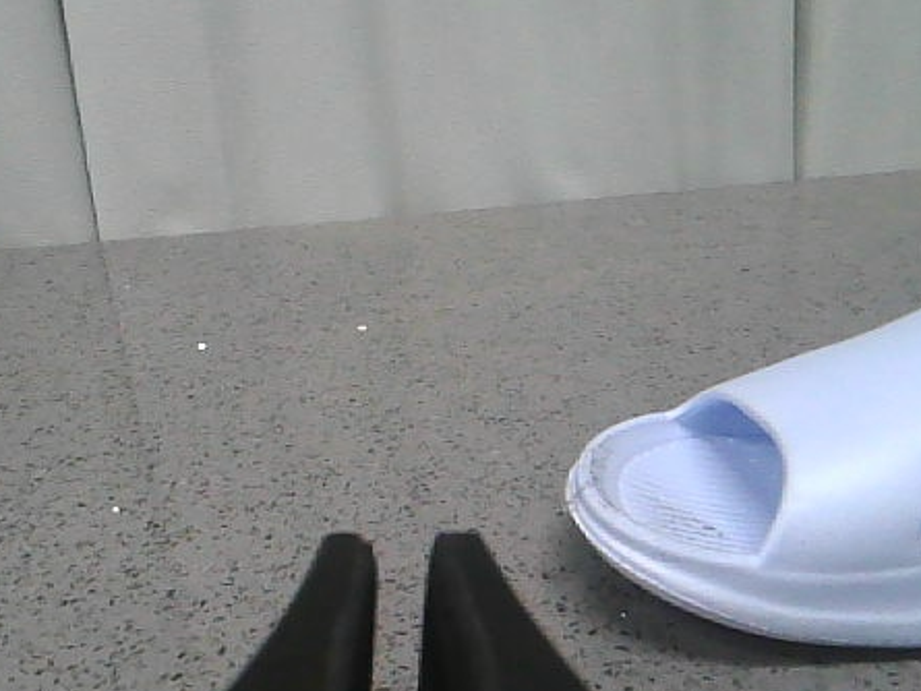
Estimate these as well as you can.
> Estimate how far the slipper at (859, 491) sits to the left or right of the gripper tips. Answer in cm. Round it.
right by 11 centimeters
> Depth to the slipper at (859, 491), please. Answer in cm. Round it.
24 centimeters
